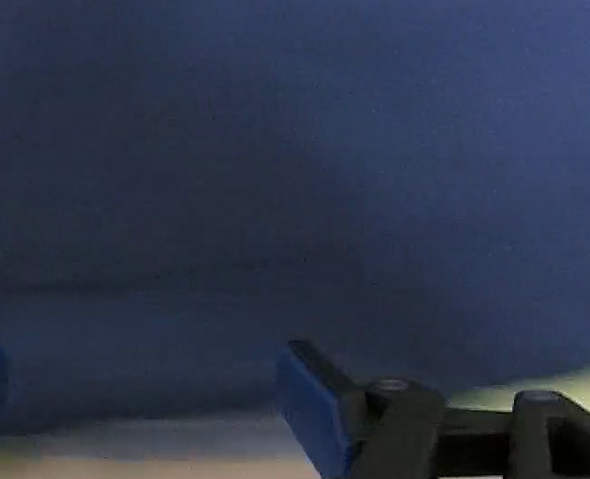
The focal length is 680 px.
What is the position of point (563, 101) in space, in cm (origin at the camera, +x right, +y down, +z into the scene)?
(10.7, -5.1, 25.0)

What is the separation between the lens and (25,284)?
0.715 feet

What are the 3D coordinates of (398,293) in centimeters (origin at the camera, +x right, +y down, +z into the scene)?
(3.4, 1.8, 21.9)

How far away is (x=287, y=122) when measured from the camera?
24.4 centimetres

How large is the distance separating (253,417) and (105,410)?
1.81 inches

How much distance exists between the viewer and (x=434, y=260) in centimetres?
22.4

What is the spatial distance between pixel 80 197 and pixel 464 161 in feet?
0.454

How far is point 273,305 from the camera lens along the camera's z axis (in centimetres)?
21.6

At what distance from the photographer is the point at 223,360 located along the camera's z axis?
208 millimetres

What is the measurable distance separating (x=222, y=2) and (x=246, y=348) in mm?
145

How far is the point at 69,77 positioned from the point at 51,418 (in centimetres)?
13.5

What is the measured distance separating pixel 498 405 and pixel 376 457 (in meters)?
0.137

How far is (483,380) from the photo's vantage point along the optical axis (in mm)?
207

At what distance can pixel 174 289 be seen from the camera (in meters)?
0.218

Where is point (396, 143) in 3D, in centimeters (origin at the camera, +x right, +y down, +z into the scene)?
(3.7, -3.4, 24.1)

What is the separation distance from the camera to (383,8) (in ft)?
0.872

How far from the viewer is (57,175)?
0.777ft

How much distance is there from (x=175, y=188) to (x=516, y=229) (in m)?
0.120
